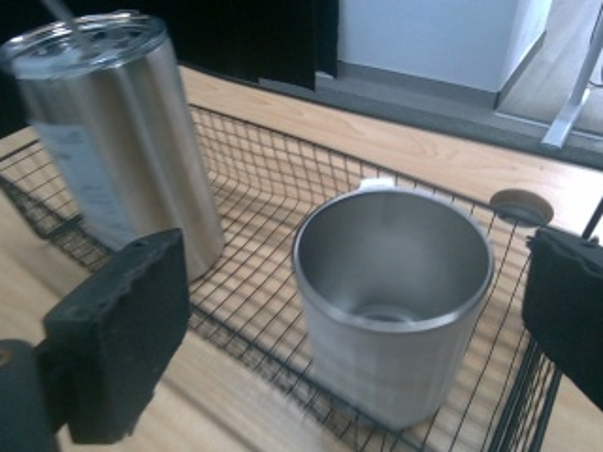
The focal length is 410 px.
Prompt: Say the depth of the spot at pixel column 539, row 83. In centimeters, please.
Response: About 181.8 cm from the camera.

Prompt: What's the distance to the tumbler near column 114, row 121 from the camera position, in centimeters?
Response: Approximately 21.5 cm.

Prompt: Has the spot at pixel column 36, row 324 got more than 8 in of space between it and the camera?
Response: Yes.

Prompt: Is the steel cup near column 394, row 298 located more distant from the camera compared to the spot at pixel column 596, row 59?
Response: No.

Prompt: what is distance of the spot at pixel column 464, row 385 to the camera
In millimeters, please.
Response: 231 mm from the camera.

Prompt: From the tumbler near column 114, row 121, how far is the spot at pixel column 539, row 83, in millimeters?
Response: Approximately 2084 mm.

